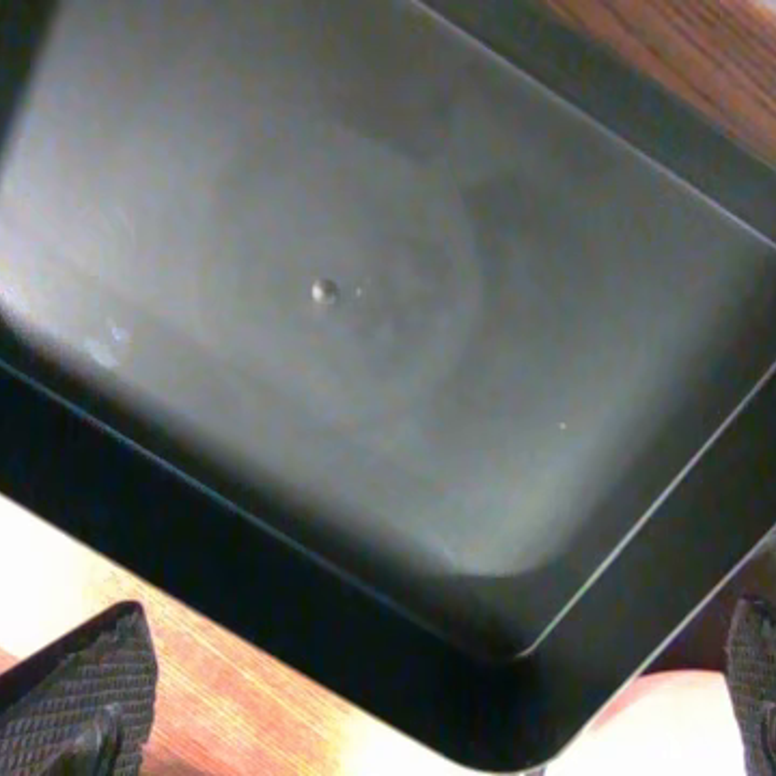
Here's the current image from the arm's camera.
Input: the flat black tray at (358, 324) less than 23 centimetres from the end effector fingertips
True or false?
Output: true
